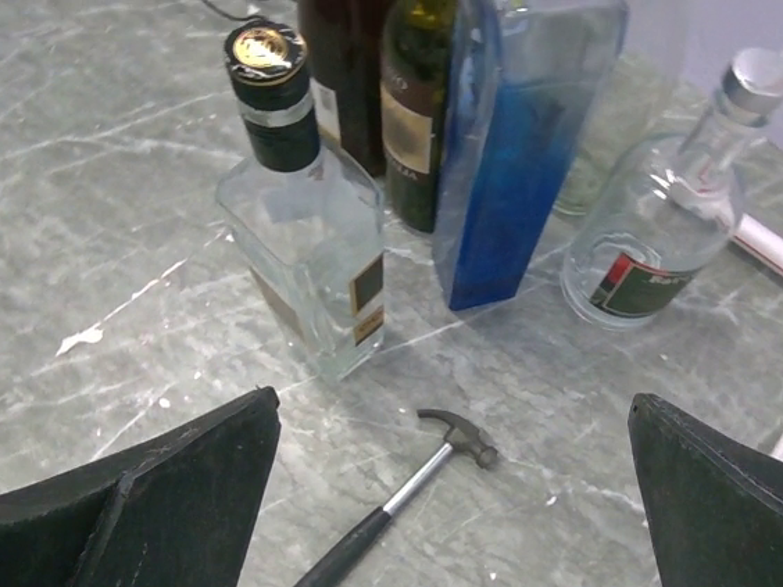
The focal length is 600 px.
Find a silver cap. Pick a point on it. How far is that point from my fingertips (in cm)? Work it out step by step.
Where the fingertips would meet: at (451, 403), depth ~ 14.9 cm
Silver cap: at (755, 81), depth ~ 29.4 cm
Forward = object depth - fingertip depth = 29.4 - 14.9 = 14.5 cm
Right of the fingertips ~ 14.4 cm
Down from the fingertips ~ -14.0 cm
Total distance = sqrt(forward**2 + right**2 + down**2) = sqrt(14.5**2 + 14.4**2 + (-14.0)**2) = 24.8 cm
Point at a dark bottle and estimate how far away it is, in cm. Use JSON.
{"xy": [354, 128], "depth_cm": 47.1}
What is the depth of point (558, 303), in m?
0.507
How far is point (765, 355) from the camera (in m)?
0.510
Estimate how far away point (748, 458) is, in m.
0.097
